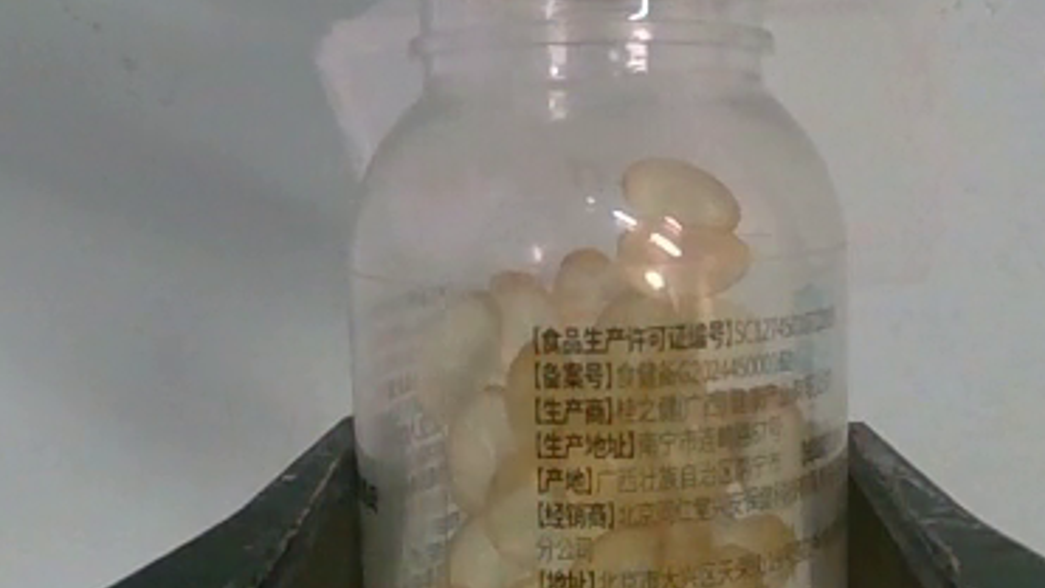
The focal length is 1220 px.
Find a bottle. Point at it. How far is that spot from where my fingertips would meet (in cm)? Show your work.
Where the fingertips would meet: at (620, 446), depth ≈ 14.9 cm
Bottle: at (595, 240), depth ≈ 10.7 cm
Forward = object depth - fingertip depth = 10.7 - 14.9 = -4.2 cm
Right of the fingertips ≈ -0.2 cm
Down from the fingertips ≈ -2.4 cm
Distance = √(forward² + right² + down²) = √((-4.2)² + (-0.2)² + (-2.4)²) = 4.8 cm
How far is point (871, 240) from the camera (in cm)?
25.7
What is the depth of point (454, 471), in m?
0.110
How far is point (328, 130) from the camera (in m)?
0.306
